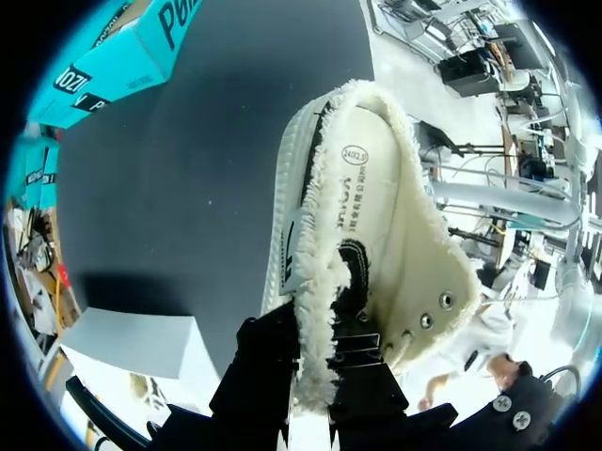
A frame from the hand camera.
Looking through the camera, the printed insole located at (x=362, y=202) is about 11.2 cm away.
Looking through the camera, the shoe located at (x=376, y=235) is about 11.8 cm away.
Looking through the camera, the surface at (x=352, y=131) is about 9.9 cm away.
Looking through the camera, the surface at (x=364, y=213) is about 11.5 cm away.
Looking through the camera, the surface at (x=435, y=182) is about 87.2 cm away.
